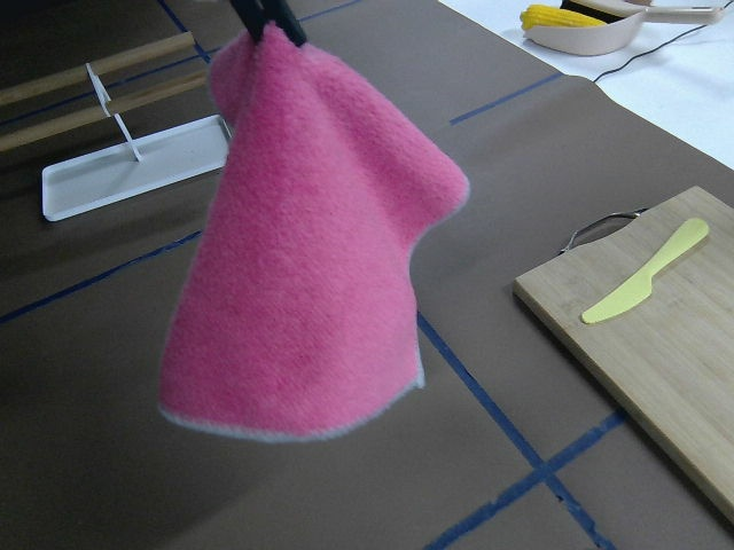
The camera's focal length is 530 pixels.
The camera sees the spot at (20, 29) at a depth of 100.5 cm.
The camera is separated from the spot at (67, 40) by 95.4 cm.
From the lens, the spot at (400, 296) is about 25.0 cm away.
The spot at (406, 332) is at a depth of 25.7 cm.
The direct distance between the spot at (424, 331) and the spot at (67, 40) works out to 89.4 cm.
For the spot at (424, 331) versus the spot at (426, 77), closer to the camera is the spot at (424, 331).
